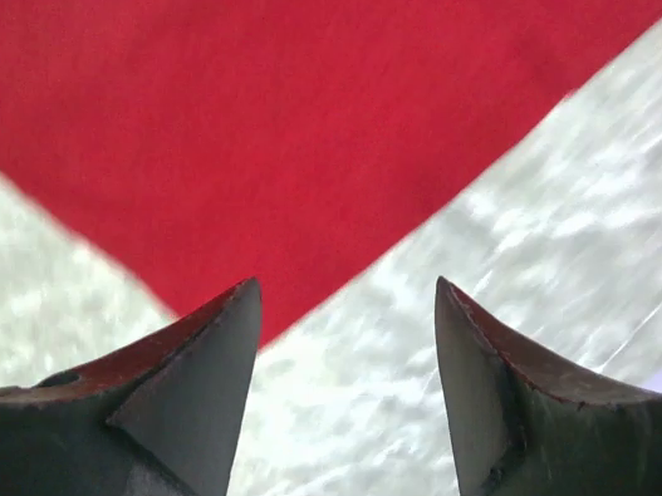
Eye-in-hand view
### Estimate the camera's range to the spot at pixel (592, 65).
269 mm

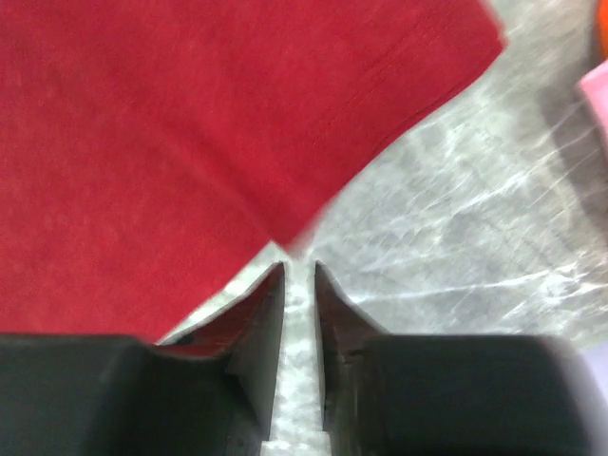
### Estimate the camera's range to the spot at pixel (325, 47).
135 mm

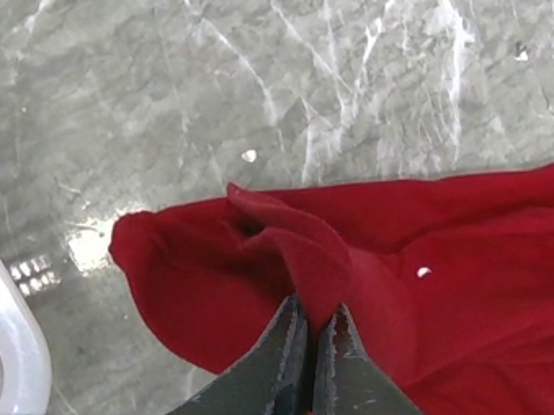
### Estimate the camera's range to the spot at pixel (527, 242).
356 mm

